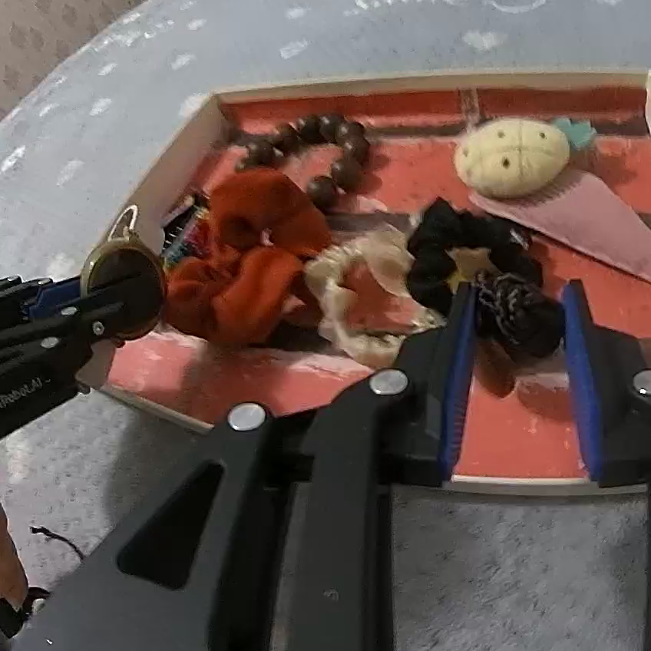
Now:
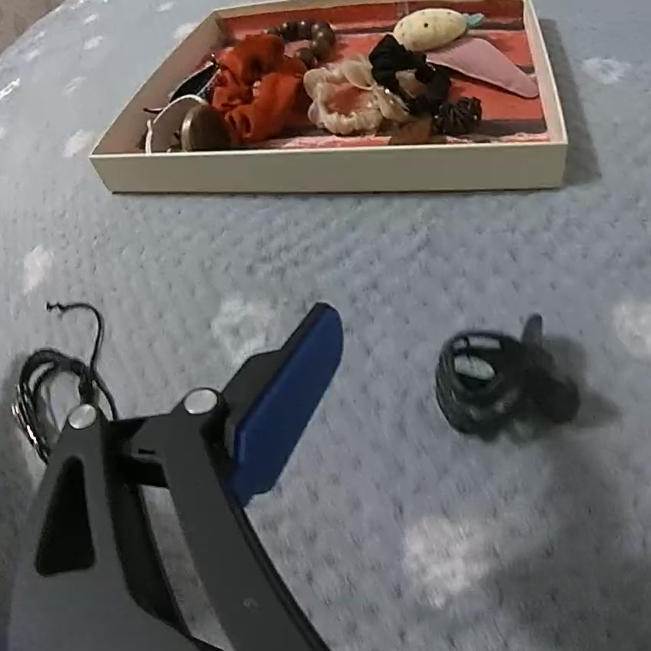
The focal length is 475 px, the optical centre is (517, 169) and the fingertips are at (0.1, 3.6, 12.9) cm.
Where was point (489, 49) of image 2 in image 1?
[607, 199]
